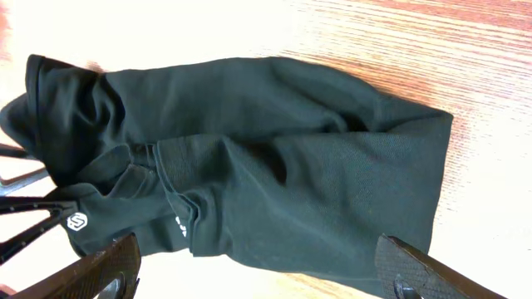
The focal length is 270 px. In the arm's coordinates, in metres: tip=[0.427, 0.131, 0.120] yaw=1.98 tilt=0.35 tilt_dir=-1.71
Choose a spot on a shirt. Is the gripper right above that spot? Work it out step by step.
Shirt: pixel (274, 167)
Going straight down, the gripper lands at: (307, 162)
Offset right in the image ≈ -0.024 m
Offset up in the image ≈ -0.004 m
Image right, in the arm's axes = (cos(yaw), sin(yaw)) = (cos(1.98), sin(1.98)) = (-0.398, 0.917)
Image up, in the arm's axes = (-sin(yaw), cos(yaw)) = (-0.917, -0.398)
Move = offset right * image right + offset up * image up = -0.024 * (-0.398, 0.917) + (-0.004) * (-0.917, -0.398) = (0.013, -0.020) m
New position = tip + move = (0.427, 0.131) + (0.013, -0.020) = (0.440, 0.111) m
Length of the move = sqrt(0.013^2 + (-0.020)^2) = 0.024 m
Lined up (within 0.02 m)? 0.024 >= 0.02, so no
